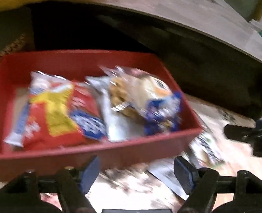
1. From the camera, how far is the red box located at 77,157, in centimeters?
17.6 centimeters
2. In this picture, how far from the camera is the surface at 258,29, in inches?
67.3 inches
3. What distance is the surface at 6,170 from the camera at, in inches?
6.1 inches
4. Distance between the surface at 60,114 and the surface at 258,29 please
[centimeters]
251.1 centimeters
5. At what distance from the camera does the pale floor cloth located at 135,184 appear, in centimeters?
22.5 centimeters
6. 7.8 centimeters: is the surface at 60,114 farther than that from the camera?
yes
